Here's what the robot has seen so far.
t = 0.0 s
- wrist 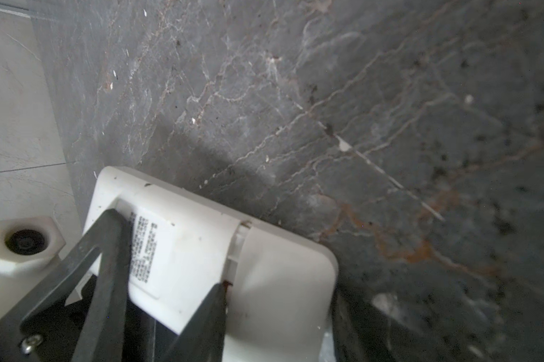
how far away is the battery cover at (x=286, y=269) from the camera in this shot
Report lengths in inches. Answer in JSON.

{"result_in": 3.3}

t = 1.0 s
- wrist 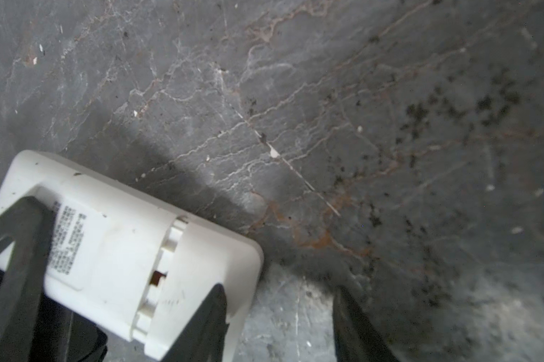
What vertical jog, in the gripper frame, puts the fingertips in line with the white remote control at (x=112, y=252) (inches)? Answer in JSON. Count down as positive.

{"down_in": -0.3}

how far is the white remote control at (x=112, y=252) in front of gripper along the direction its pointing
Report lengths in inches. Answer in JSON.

{"result_in": 0.6}

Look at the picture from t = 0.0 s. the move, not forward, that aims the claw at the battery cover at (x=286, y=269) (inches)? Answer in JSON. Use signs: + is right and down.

{"right_in": 0.1, "down_in": -0.7}

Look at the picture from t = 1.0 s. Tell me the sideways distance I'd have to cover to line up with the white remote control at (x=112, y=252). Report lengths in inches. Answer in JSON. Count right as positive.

{"right_in": -2.8}

